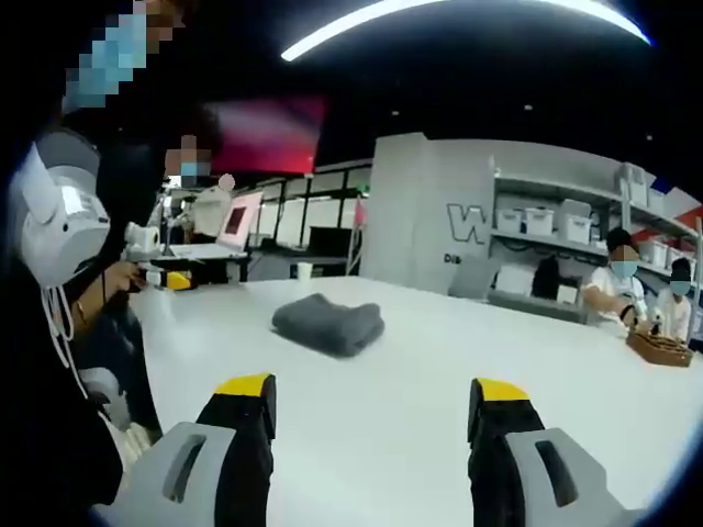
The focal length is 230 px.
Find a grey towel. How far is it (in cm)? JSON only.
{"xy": [335, 329], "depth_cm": 41.4}
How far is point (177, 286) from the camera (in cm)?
31.5
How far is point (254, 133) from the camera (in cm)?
70.0
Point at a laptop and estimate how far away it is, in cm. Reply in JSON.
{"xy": [231, 242], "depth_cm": 79.0}
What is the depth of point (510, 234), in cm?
182.5
